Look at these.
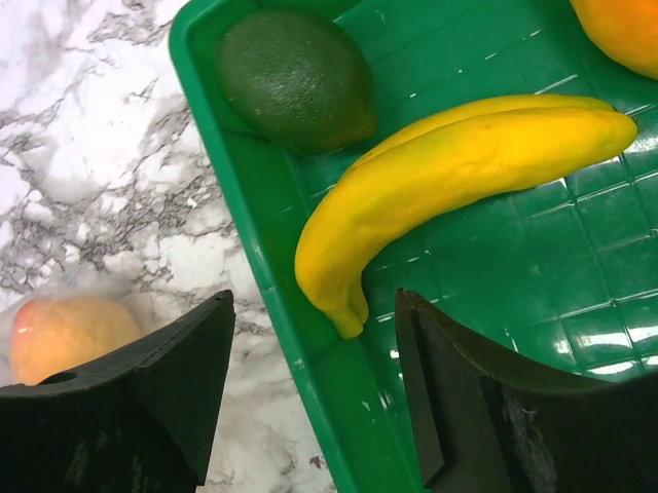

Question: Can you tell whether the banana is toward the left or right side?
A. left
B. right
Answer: B

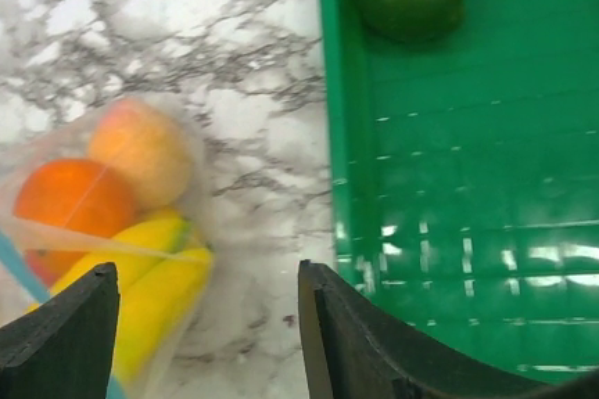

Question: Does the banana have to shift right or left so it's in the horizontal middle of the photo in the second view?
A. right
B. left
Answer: A

